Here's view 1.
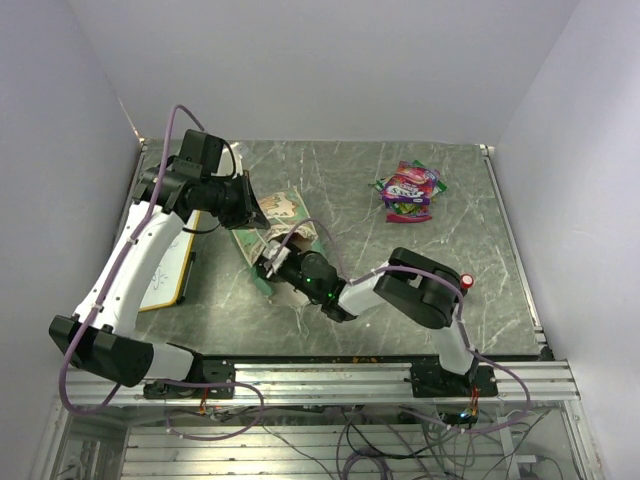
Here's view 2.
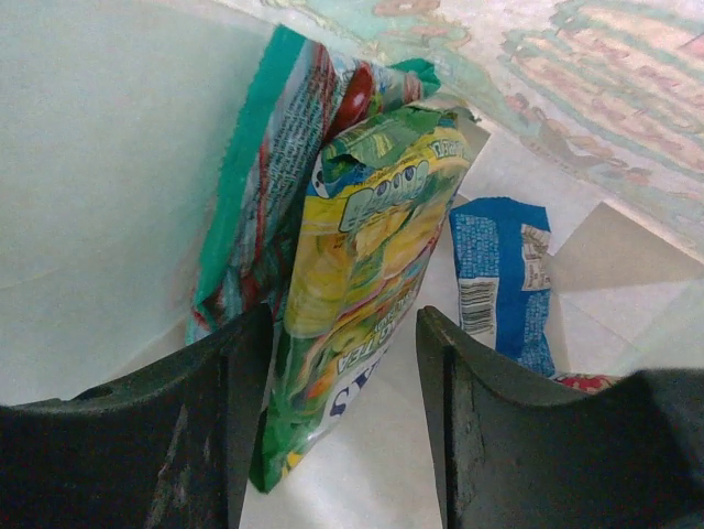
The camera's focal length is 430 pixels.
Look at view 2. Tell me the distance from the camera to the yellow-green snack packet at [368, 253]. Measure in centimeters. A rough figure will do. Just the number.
13

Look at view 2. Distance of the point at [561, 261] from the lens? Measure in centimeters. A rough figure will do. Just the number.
24

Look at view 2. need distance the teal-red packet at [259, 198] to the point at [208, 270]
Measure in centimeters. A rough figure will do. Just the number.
3

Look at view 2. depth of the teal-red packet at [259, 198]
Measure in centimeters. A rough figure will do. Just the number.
13

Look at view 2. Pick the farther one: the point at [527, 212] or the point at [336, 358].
point at [527, 212]

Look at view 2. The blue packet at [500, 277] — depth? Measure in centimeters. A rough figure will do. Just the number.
23

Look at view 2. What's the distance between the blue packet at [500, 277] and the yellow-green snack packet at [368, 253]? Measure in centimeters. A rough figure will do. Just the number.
12

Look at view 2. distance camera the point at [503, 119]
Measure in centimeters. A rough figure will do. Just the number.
21

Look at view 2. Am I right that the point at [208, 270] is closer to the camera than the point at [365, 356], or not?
Yes.

